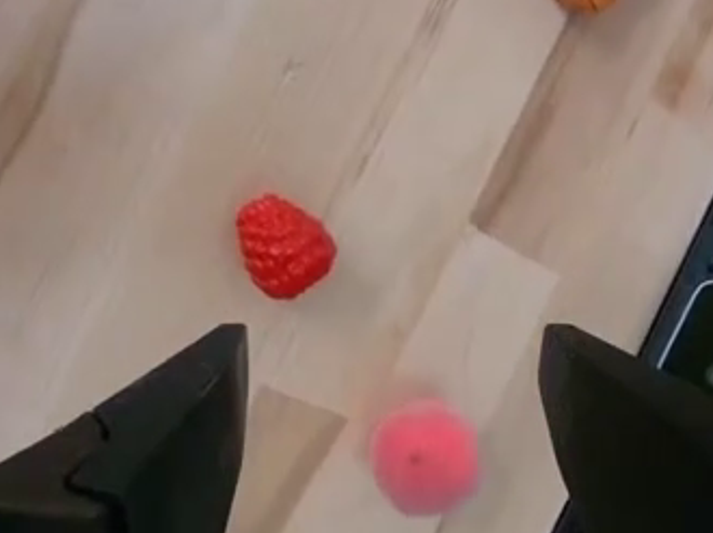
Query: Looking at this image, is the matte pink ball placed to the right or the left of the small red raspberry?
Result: Right.
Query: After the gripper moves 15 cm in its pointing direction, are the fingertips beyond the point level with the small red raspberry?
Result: Yes.
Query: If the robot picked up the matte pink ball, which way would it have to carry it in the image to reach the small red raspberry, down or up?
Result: Up.
